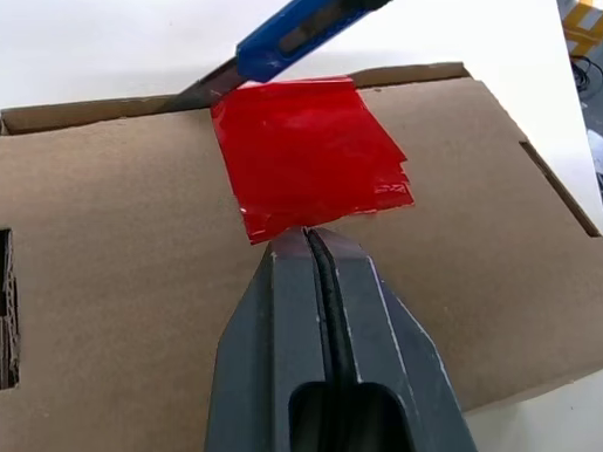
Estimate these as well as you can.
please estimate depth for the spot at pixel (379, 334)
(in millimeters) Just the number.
64
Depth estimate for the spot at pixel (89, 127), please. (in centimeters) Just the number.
11.4
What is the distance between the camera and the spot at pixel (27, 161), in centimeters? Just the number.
10.6
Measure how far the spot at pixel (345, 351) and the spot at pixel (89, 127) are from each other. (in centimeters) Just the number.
9.0
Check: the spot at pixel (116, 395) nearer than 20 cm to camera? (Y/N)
Y
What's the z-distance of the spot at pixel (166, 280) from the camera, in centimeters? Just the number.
9.6
